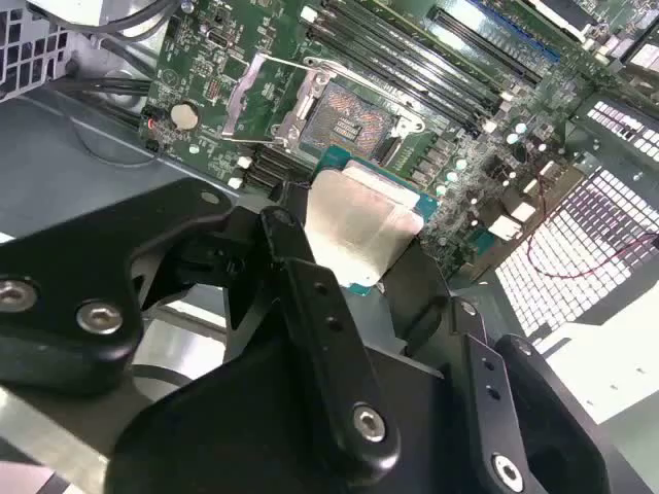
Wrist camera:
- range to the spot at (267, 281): 9.5 cm.
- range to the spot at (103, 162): 29.0 cm.
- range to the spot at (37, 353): 5.2 cm.
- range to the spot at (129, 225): 7.9 cm.
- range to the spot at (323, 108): 30.0 cm.
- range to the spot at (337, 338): 7.4 cm.
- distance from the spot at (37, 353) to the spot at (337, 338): 4.5 cm.
